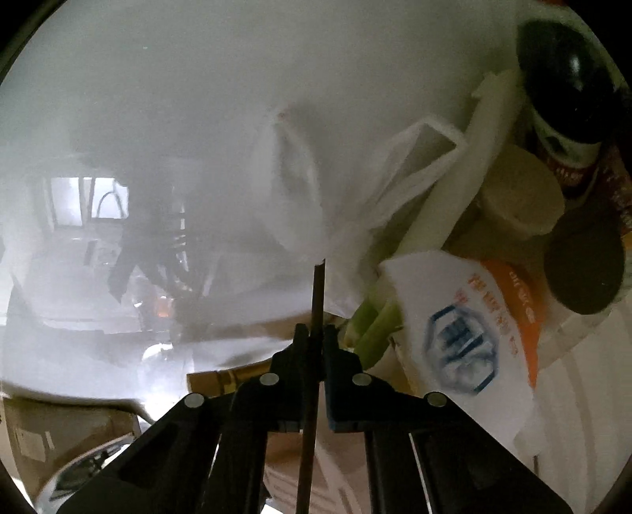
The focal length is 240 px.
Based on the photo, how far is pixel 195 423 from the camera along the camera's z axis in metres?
0.050

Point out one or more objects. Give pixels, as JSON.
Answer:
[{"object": "dark bottle", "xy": [565, 91]}, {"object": "white plastic bag", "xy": [300, 197]}, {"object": "beige lid", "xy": [521, 193]}, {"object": "thin dark chopstick", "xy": [317, 292]}, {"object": "white packet", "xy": [465, 324]}]

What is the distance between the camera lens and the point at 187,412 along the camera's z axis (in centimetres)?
5.3
